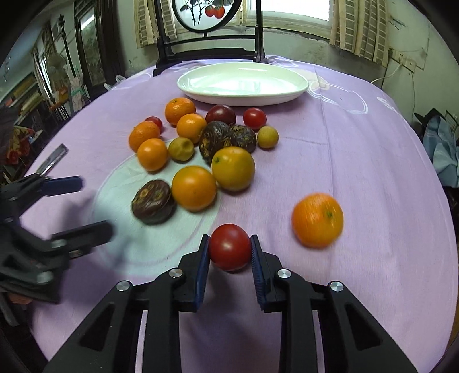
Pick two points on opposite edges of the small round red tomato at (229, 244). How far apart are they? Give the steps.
Physical span ~ 3.1 cm
Opposite edges: (228, 223), (231, 271)
Apparent span = sqrt((231 - 228)**2 + (271 - 223)**2) = 48 px
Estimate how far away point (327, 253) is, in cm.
12.3
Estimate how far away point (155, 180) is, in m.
0.151
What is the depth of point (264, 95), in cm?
21.3
